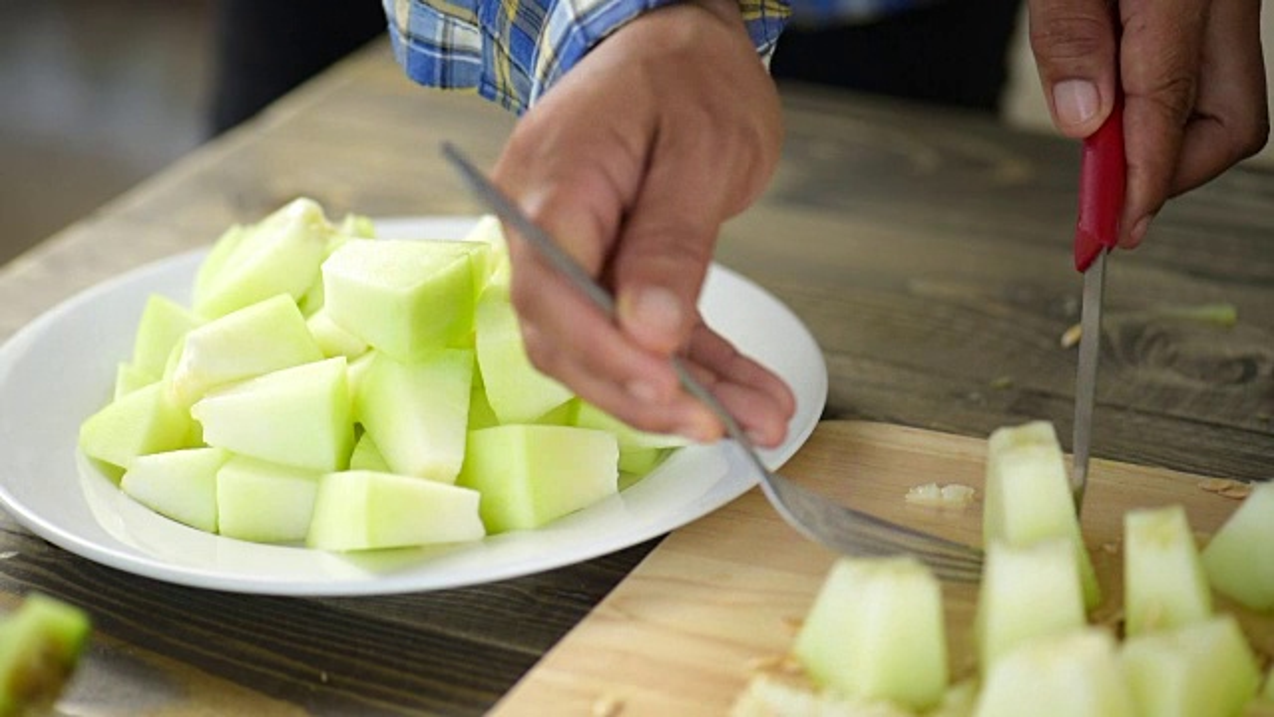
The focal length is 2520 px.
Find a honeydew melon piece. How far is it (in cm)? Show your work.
Location: (1034, 496)
Edges: (1002, 429), (1089, 608)
Span in pixels = sqrt((1089 - 1002)**2 + (608 - 429)**2) = 199 px
Real span ~ 5.4 cm
Depth = focal length * real span / span in pixels = 2520 * 5.4 / 199 = 68.4 cm
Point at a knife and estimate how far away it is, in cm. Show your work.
Location: (1095, 273)
Edges: (1075, 508), (1119, 98)
Span in pixels = sqrt((1119 - 1075)**2 + (508 - 98)**2) = 412 px
Real span ~ 12.5 cm
Depth = focal length * real span / span in pixels = 2520 * 12.5 / 412 = 76.5 cm
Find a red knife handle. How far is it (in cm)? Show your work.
Location: (1099, 190)
Edges: (1087, 267), (1119, 98)
Span in pixels = sqrt((1119 - 1087)**2 + (267 - 98)**2) = 172 px
Real span ~ 5.2 cm
Depth = focal length * real span / span in pixels = 2520 * 5.2 / 172 = 76.2 cm
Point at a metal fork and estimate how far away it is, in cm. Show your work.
Location: (773, 484)
Edges: (442, 150), (976, 580)
Span in pixels = sqrt((976 - 442)**2 + (580 - 150)**2) = 686 px
Real span ~ 18.8 cm
Depth = focal length * real span / span in pixels = 2520 * 18.8 / 686 = 69.1 cm
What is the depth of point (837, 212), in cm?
101.8
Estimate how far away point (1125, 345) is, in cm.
88.8
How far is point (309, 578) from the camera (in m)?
0.686
